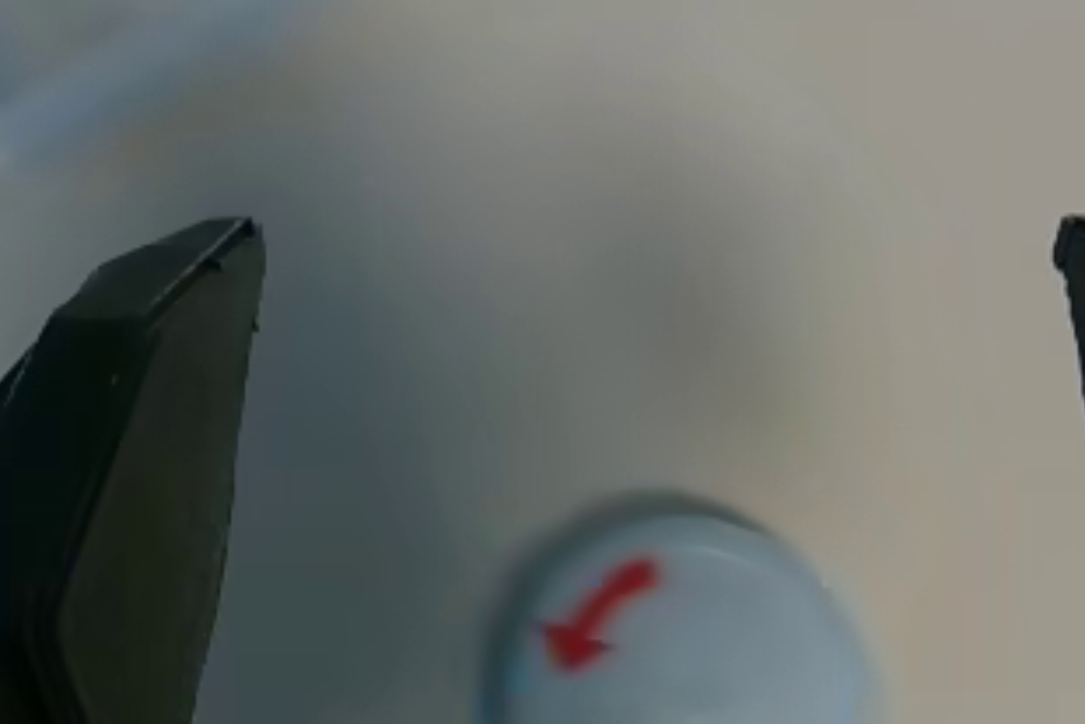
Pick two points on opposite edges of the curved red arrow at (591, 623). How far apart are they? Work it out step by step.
Real size ≈ 1.9 cm
Edges: (550, 656), (657, 572)
Size in the image = sqrt((657 - 550)^2 + (656 - 572)^2) = 136 px
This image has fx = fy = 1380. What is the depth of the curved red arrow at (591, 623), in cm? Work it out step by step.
Distance = focal length * real size / size in the image = 1380 * 1.9 / 136 = 19.3 cm
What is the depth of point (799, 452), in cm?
20.8
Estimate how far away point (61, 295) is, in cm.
20.5
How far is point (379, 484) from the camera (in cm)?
19.9
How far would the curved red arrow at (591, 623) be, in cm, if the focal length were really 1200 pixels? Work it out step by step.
Distance = focal length * real size / size in the image = 1200 * 1.9 / 136 = 16.8 cm
